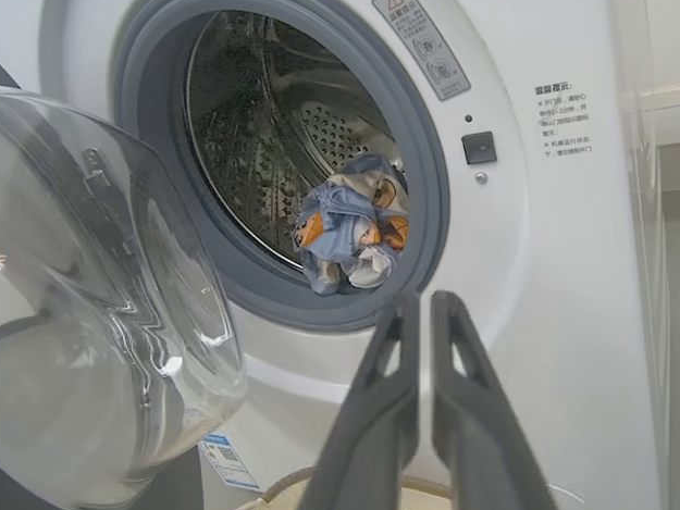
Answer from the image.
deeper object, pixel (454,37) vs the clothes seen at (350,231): the clothes seen at (350,231)
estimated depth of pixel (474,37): 32.7 centimetres
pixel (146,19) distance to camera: 45.0 centimetres
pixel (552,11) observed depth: 28.6 centimetres
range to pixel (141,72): 48.3 centimetres
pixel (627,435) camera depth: 40.5 centimetres
